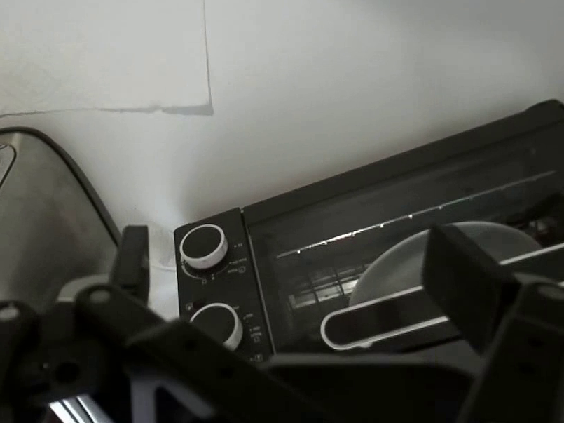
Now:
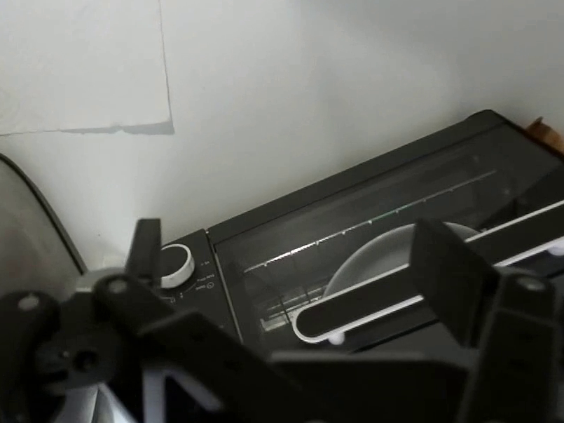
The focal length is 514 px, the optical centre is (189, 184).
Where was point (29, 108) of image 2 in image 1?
[67, 87]
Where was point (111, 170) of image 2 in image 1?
[147, 149]
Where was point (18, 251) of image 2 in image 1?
[56, 234]
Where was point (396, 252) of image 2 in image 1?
hidden
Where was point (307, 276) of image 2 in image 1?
[340, 267]
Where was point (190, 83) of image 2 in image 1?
[230, 65]
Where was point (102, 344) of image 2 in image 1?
on the gripper
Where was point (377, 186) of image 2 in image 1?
[421, 178]
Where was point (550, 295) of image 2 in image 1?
on the gripper
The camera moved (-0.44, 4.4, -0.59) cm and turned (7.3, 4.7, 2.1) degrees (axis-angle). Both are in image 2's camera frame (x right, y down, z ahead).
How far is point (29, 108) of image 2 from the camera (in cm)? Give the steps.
Match in image 1: (67, 87)
Lens distortion: small
Without the rotation = (67, 87) rotated by (-7.3, -4.7, -2.1) degrees = (21, 157)
Disparity in y = 157 - 108 = 49 px
Pixels from centre = 157 - 184 = -27 px
Depth = (focal length * move down - pixels from centre * move ahead) / disparity = (514 * 4.4 - (-27) * (-0.59)) / 49 = (2261.6 - 15.93) / 49 = 2245.67 / 49 = 45.8 cm
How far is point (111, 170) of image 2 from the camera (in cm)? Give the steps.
Match in image 1: (147, 149)
Lens distortion: small
Without the rotation = (147, 149) rotated by (-7.3, -4.7, -2.1) degrees = (104, 217)
Disparity in y = 217 - 170 = 47 px
Pixels from centre = 217 - 184 = 33 px
Depth = (focal length * move down - pixels from centre * move ahead) / disparity = (514 * 4.4 - 33 * (-0.59)) / 47 = (2261.6 - (-19.47)) / 47 = 2281.07 / 47 = 48.5 cm
